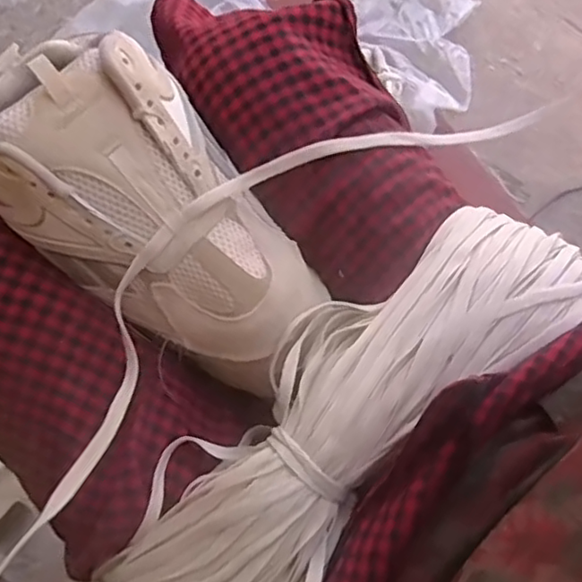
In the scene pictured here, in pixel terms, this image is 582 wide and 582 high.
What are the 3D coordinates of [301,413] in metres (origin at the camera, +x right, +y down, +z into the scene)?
(0.006, 0.066, 0.323)

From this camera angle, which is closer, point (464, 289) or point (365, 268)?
point (464, 289)

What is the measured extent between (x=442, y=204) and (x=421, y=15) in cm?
69.3

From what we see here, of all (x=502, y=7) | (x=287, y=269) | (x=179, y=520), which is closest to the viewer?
(x=179, y=520)

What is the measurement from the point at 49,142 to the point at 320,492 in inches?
9.00

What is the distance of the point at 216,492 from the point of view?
1.033 feet

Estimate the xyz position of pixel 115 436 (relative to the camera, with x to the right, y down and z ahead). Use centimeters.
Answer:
(-9.7, 8.1, 34.0)

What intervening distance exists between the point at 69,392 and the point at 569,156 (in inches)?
30.18

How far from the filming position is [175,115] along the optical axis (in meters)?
0.357

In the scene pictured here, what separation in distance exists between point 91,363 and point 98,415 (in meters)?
0.030

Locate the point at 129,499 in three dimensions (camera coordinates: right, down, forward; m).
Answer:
(-0.087, 0.113, 0.328)

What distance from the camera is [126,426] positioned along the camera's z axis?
0.343 metres

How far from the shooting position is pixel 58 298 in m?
0.357

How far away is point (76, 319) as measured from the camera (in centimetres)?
35.7

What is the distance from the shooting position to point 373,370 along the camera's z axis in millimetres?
323

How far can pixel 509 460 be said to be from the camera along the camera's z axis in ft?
0.973

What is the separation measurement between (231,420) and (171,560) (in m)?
0.097

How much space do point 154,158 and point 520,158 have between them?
2.126ft

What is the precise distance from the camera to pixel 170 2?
46.2 cm

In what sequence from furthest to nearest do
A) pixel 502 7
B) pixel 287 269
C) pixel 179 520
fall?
pixel 502 7, pixel 287 269, pixel 179 520

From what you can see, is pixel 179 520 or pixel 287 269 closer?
pixel 179 520

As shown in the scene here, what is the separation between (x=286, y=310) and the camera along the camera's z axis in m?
0.356

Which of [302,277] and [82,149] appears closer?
[82,149]
